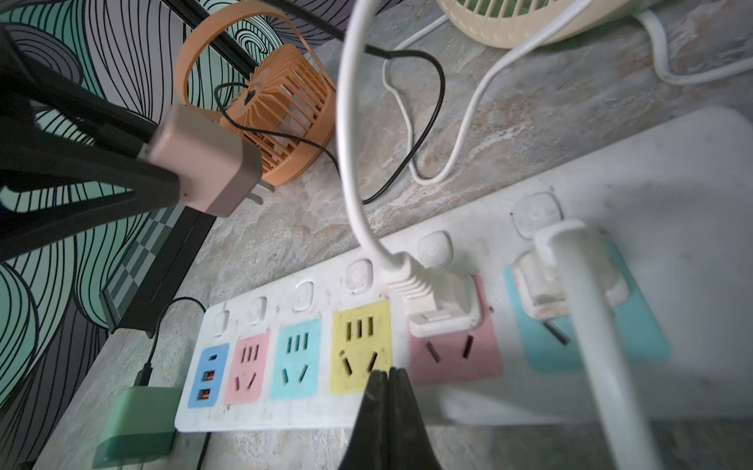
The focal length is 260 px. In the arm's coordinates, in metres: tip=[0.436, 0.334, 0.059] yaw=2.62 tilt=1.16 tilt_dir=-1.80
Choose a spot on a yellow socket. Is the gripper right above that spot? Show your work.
Yellow socket: at (360, 345)
Where the gripper would land: (406, 387)
Offset right in the image ≈ -0.022 m
Offset up in the image ≈ 0.017 m
Image right, in the arm's axes = (cos(yaw), sin(yaw)) = (cos(2.62), sin(2.62)) = (-0.867, 0.498)
Image up, in the arm's axes = (-sin(yaw), cos(yaw)) = (-0.498, -0.867)
Move = offset right · image right + offset up · image up = -0.022 · (-0.867, 0.498) + 0.017 · (-0.498, -0.867) = (0.011, -0.026) m
New position = tip + move = (0.436, 0.334) + (0.011, -0.026) = (0.447, 0.308) m
Length of the move = √(0.011² + (-0.026)²) = 0.028 m
Lined up (within 0.02 m)? 0.028 ≥ 0.02, so no
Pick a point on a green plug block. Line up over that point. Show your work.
Green plug block: at (133, 422)
Where the gripper would land: (406, 387)
Offset right in the image ≈ -0.242 m
Offset up in the image ≈ -0.011 m
Image right, in the arm's axes = (cos(yaw), sin(yaw)) = (cos(2.62), sin(2.62)) = (-0.867, 0.498)
Image up, in the arm's axes = (-sin(yaw), cos(yaw)) = (-0.498, -0.867)
Move = offset right · image right + offset up · image up = -0.242 · (-0.867, 0.498) + (-0.011) · (-0.498, -0.867) = (0.215, -0.111) m
New position = tip + move = (0.436, 0.334) + (0.215, -0.111) = (0.651, 0.223) m
Length of the move = √(0.215² + (-0.111)²) = 0.242 m
Lined up to begin with (within 0.02 m)? 0.242 ≥ 0.02, so no
